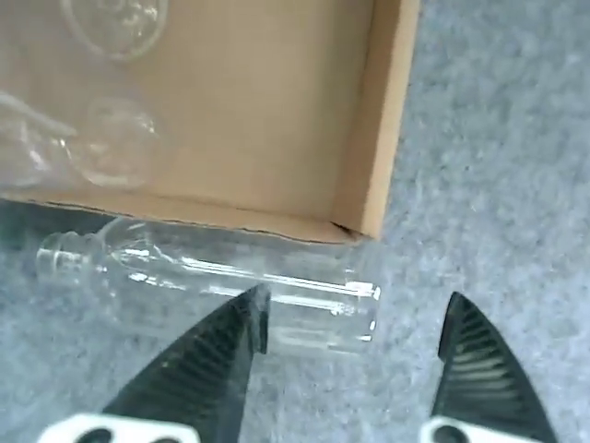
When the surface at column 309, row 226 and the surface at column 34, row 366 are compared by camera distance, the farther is the surface at column 34, row 366.
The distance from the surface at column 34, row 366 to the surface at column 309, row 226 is 5 inches.
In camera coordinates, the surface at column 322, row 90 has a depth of 6 inches.
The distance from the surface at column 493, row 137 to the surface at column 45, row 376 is 8 inches.
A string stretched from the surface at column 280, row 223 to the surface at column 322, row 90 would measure 2 inches.
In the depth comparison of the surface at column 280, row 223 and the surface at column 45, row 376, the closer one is the surface at column 280, row 223.
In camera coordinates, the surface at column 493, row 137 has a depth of 6 inches.
